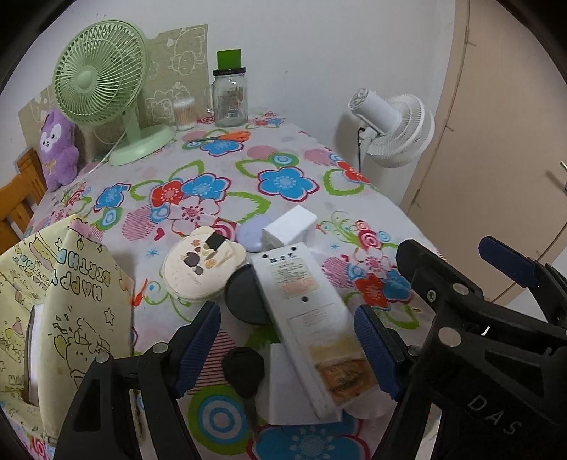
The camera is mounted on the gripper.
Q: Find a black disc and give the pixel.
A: (245,297)
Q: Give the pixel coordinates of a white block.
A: (291,389)
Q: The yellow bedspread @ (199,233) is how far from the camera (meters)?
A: No yellow bedspread in view, so I can't say.
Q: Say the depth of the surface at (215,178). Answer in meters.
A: 0.290 m.
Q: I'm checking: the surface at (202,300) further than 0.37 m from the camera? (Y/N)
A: N.
